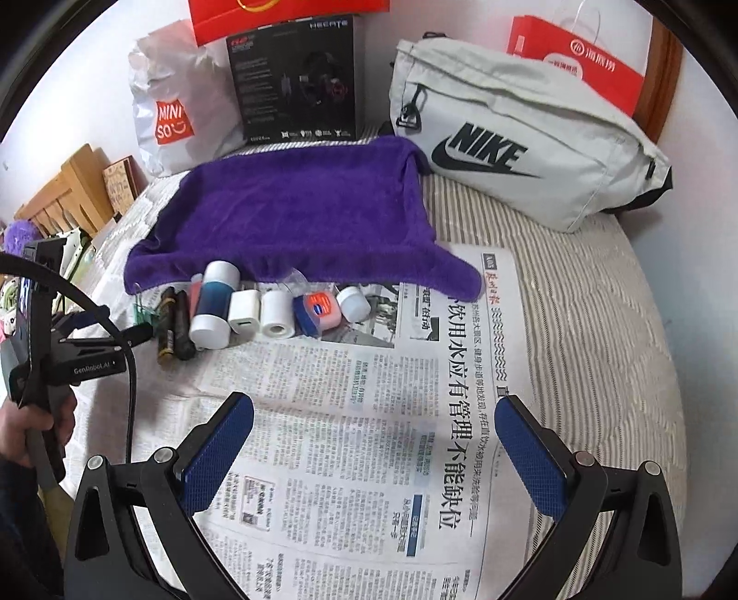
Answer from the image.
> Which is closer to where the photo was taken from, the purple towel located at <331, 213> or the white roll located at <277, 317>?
The white roll
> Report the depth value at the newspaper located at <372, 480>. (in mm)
170 mm
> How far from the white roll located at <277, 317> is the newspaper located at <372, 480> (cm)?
14.0 cm
